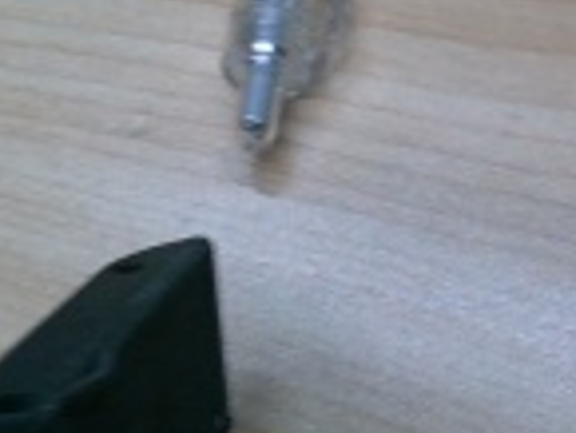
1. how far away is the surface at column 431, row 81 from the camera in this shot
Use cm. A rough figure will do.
It's about 13 cm away.
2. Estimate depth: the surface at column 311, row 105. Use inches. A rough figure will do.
The depth is 5 in.
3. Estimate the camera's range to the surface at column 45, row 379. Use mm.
It's roughly 68 mm from the lens.
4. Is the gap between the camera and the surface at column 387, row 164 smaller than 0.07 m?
no
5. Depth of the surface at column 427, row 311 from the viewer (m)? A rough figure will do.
I'd estimate 0.11 m.
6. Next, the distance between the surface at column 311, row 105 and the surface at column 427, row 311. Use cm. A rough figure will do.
That's roughly 4 cm.
